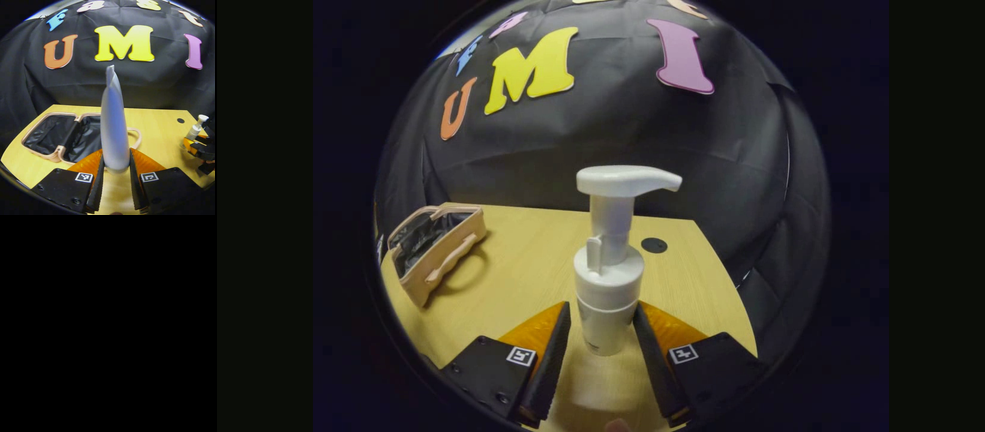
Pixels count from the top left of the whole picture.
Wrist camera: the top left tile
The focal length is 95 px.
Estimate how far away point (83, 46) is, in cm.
43.5
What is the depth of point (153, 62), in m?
0.448
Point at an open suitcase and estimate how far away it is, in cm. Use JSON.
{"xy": [59, 138], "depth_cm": 31.5}
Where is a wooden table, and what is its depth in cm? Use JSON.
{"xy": [161, 131], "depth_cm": 42.6}
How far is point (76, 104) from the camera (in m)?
0.661
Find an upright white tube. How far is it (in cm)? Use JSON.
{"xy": [114, 125], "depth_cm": 9.4}
